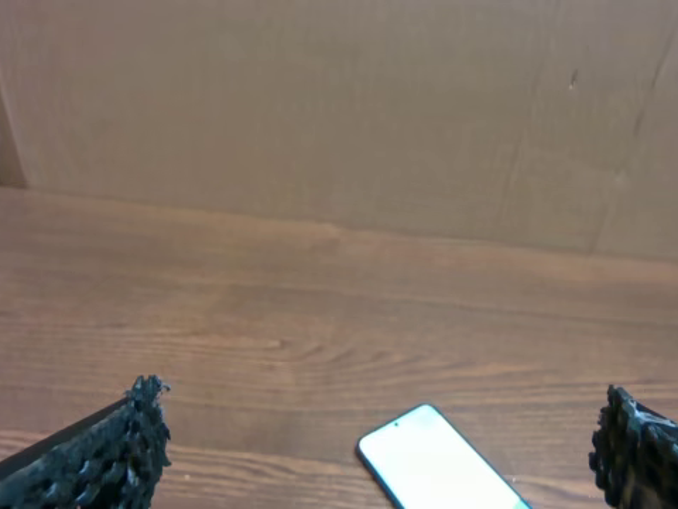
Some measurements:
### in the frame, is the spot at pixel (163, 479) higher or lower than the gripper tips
The spot at pixel (163, 479) is lower in the frame.

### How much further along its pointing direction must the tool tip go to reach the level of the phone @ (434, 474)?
15.4 cm in the pointing direction.

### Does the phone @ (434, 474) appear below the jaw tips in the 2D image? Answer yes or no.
Yes.

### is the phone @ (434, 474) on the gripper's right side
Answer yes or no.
yes

